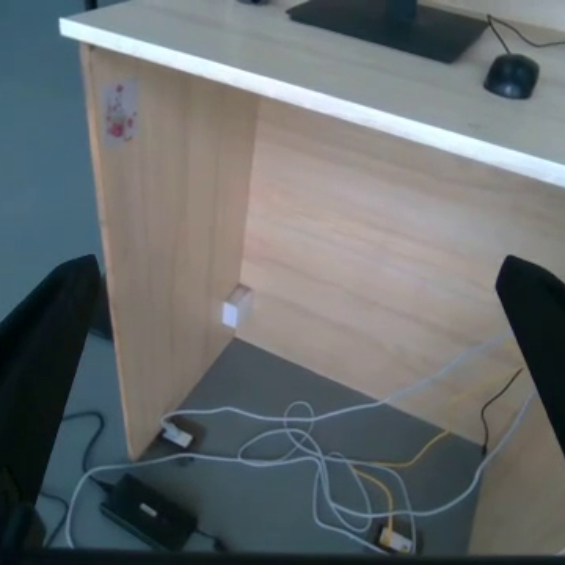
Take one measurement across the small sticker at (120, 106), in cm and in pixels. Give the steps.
Actual size ≈ 7.4 cm
Edges: (120, 83), (120, 143)
Size in the image = 143 - 83 = 60 px
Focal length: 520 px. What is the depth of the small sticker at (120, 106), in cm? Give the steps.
Depth = focal length · actual size / size in the image = 520 · 7.4 / 60 = 64.1 cm
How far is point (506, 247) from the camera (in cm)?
98.1
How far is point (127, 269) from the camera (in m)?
0.819
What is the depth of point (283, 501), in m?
1.169
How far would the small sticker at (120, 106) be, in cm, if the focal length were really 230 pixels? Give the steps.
Depth = focal length · actual size / size in the image = 230 · 7.4 / 60 = 28.4 cm
